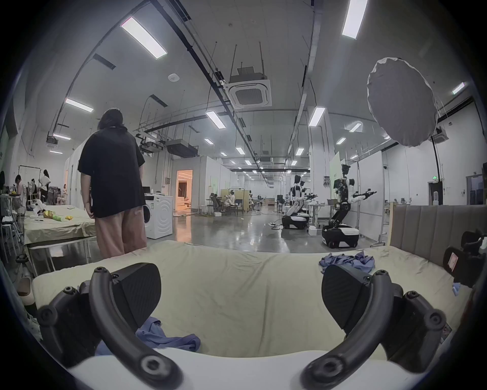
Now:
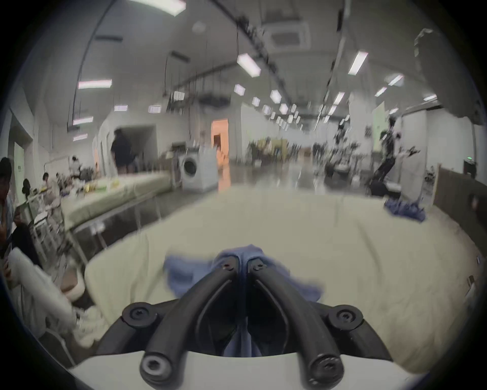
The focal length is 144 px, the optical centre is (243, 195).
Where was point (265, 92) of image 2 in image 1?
[232, 146]
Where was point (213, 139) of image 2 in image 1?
[177, 186]
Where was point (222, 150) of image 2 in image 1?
[187, 198]
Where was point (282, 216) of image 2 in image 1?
[192, 276]
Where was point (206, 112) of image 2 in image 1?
[173, 159]
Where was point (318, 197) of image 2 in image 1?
[246, 255]
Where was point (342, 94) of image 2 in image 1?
[302, 147]
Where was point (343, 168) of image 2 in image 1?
[301, 218]
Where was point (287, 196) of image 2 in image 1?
[213, 255]
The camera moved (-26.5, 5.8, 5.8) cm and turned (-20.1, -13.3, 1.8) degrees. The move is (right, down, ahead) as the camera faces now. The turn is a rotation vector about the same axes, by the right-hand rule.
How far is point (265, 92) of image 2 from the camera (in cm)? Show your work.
Same point in image 1: (232, 146)
Lens distortion: too large to triangulate
Depth by eye ≈ 612.3 cm
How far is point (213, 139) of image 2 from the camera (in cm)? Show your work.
Same point in image 1: (177, 186)
Lens distortion: small
With the camera's turn undone = (177, 186) rotated by (20.1, 13.3, -1.8) degrees = (210, 136)
Parallax in x = 210 - 213 = -3 px, too small to triangulate
Depth by eye ≈ 719.3 cm
